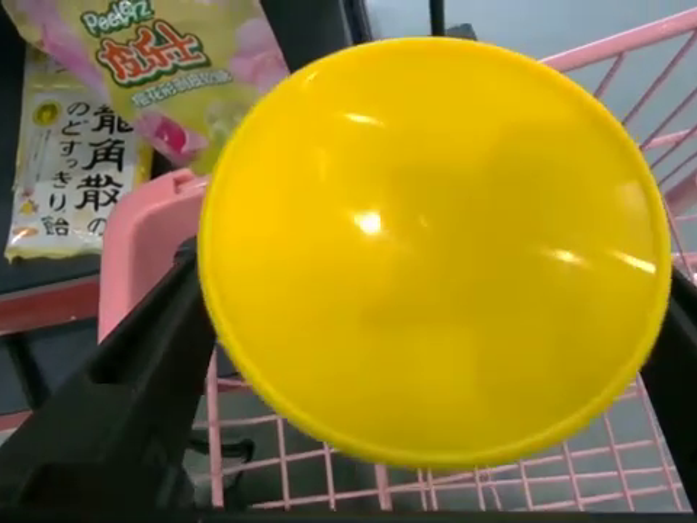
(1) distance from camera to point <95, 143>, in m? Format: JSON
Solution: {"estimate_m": 0.457}
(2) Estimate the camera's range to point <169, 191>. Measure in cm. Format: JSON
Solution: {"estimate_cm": 19.4}
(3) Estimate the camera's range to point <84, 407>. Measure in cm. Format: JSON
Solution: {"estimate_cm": 8.0}
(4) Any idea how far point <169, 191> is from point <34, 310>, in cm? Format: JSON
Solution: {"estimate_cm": 36.9}
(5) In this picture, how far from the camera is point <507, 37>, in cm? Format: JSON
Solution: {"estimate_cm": 108.5}
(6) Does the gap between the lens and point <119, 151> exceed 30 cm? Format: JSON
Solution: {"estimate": true}
